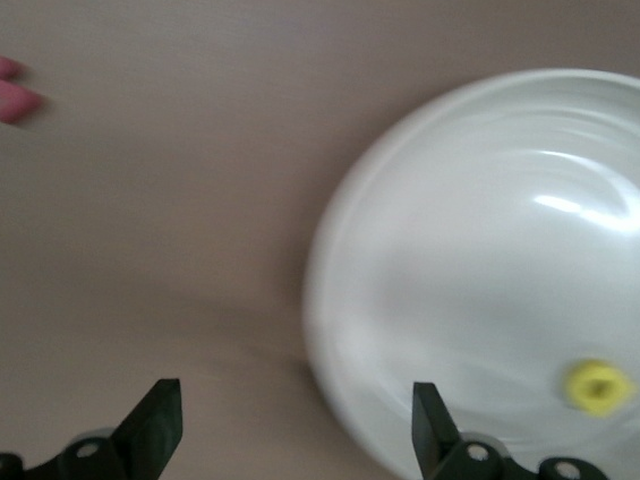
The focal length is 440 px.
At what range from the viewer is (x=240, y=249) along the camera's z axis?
0.710ft

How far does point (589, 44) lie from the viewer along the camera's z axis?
0.187m

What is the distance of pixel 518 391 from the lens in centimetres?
21.3

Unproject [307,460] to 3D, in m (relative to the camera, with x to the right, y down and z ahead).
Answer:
(-0.007, 0.119, 0.236)

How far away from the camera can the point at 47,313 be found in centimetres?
23.1

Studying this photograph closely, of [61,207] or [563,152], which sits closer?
[563,152]

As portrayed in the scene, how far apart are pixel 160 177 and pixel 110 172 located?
0.025m

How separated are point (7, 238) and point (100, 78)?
95 millimetres

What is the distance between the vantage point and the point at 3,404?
244mm

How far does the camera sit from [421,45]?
0.192m

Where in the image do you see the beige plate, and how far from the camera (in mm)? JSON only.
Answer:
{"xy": [508, 258], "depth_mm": 202}

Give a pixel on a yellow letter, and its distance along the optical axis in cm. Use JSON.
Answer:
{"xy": [598, 387], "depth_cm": 20.6}

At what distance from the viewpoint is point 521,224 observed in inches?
7.80

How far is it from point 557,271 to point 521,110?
0.076 metres

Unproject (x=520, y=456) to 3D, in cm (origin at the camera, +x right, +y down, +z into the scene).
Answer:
(9.9, 10.8, 21.4)

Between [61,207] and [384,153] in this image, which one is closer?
[384,153]

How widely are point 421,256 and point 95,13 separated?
0.615 feet

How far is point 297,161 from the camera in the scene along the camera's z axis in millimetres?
206
